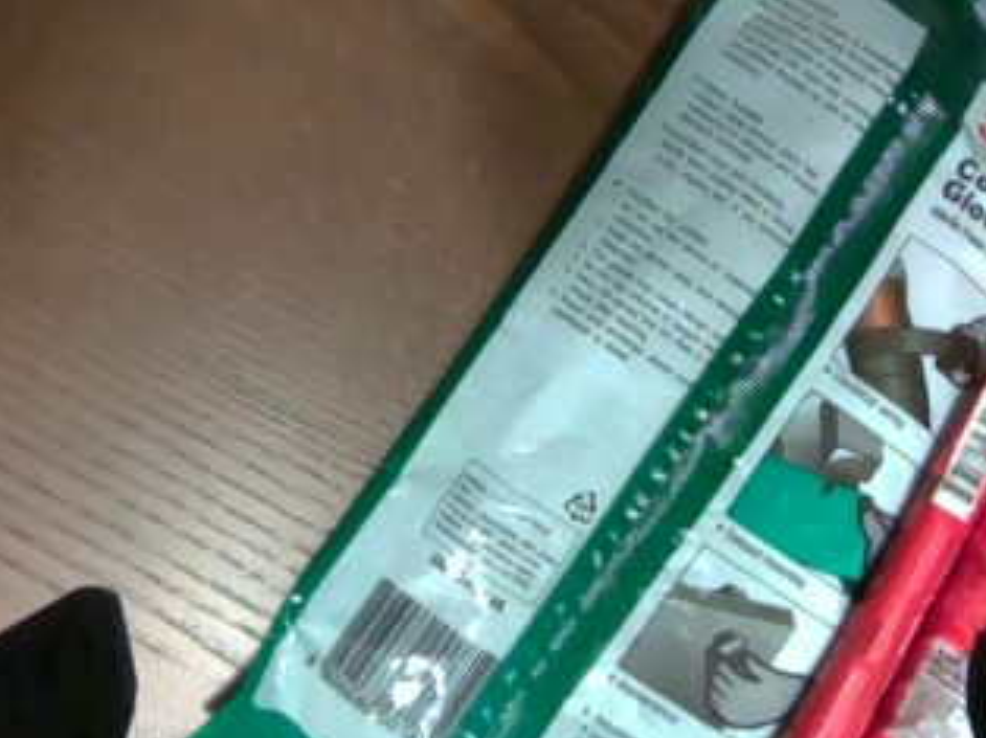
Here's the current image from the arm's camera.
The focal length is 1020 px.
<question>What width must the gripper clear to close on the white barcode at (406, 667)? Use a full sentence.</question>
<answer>The estimated width of the white barcode at (406, 667) is 37 mm.</answer>
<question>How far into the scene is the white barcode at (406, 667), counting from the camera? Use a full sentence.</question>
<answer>The photo places the white barcode at (406, 667) at a depth of 259 mm.</answer>
